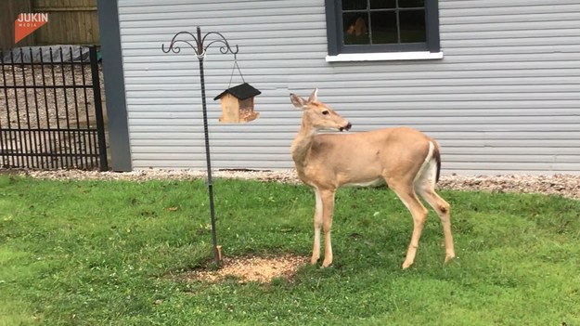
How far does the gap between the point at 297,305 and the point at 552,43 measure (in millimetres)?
4818

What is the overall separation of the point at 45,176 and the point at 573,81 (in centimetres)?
649

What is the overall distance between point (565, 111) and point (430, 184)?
3286 millimetres

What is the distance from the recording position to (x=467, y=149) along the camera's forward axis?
8602mm

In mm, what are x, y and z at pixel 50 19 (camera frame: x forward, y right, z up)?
(20156, -6570, 3947)

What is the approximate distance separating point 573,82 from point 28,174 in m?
6.73

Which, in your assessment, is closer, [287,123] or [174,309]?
[174,309]

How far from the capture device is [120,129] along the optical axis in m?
9.62

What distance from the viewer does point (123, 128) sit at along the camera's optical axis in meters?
9.60

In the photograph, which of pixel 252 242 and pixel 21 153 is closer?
pixel 252 242

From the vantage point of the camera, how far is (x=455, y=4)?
328 inches

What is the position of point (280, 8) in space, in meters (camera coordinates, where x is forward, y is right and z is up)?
(8.85, -0.11, 1.86)

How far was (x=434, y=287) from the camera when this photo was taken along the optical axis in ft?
16.8

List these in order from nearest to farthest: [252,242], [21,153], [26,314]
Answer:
[26,314] → [252,242] → [21,153]

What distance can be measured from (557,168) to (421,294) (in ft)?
13.5

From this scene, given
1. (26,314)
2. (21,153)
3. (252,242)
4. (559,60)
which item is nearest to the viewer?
(26,314)

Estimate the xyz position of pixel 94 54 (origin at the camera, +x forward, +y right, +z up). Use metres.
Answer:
(9.46, -2.52, 1.40)

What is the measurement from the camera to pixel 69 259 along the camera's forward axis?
20.1 ft

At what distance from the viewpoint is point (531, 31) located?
26.8 ft

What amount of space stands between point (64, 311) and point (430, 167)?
2867 mm

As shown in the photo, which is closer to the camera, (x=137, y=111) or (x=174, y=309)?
(x=174, y=309)

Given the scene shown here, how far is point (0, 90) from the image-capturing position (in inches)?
631

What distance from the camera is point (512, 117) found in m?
8.38
